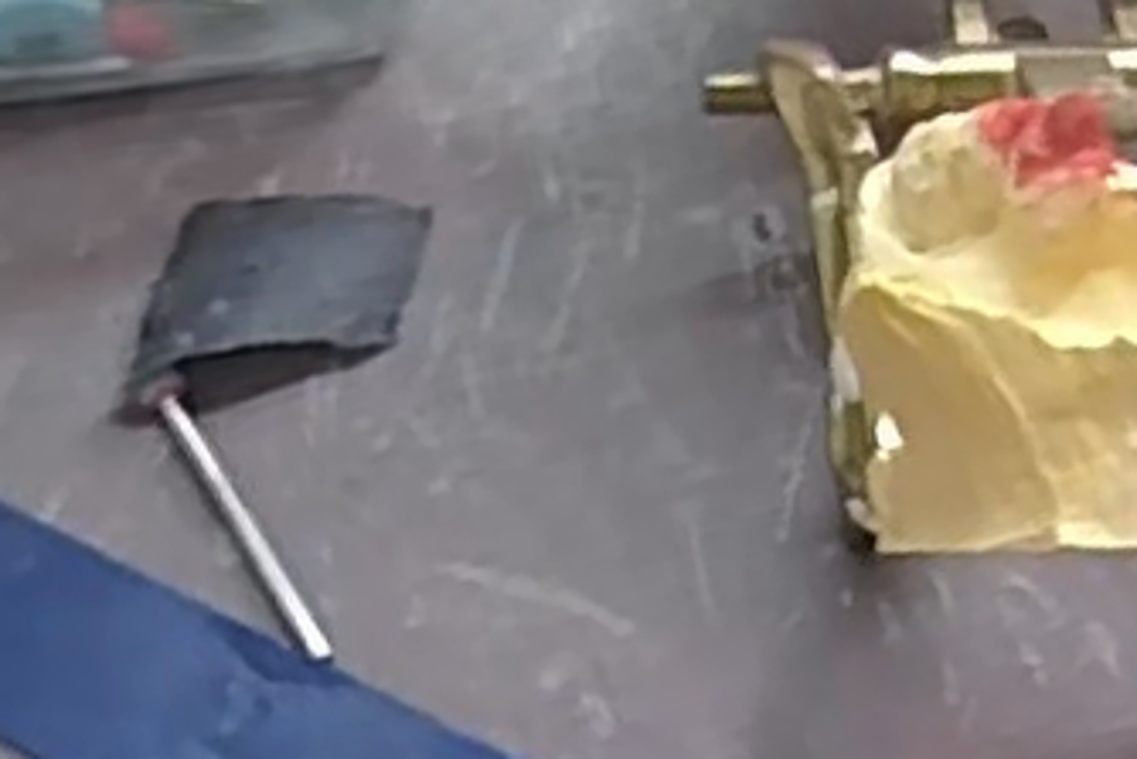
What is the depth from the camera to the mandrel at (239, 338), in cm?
23.5
